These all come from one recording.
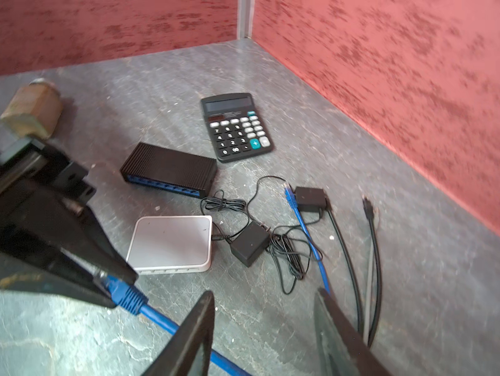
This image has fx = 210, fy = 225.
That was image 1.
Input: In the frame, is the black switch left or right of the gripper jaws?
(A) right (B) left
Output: (B) left
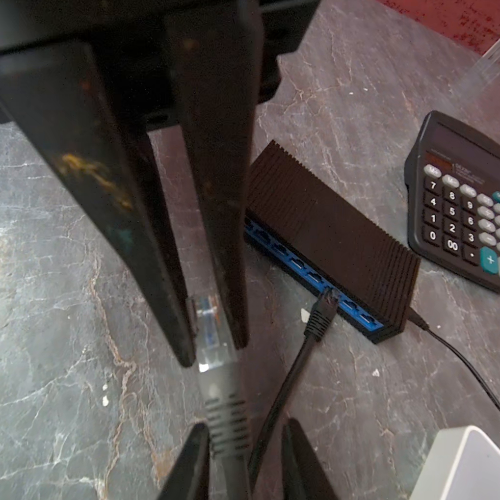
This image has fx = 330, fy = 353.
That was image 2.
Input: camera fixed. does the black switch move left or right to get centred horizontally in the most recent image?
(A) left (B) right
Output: (A) left
